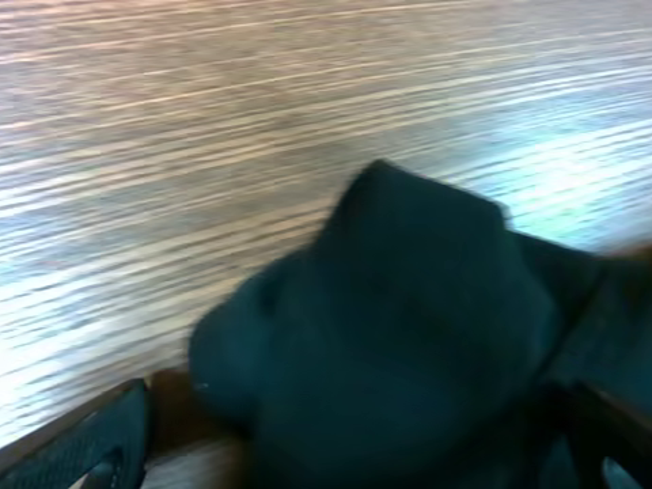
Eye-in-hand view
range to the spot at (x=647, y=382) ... 4.6 inches
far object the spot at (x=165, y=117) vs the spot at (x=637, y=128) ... the spot at (x=637, y=128)
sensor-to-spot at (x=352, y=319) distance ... 3.9 inches
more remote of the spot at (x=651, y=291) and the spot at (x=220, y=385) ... the spot at (x=651, y=291)
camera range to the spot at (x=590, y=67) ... 5.6 inches
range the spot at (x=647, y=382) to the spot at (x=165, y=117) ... 5.8 inches
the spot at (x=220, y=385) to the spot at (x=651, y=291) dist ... 5.0 inches
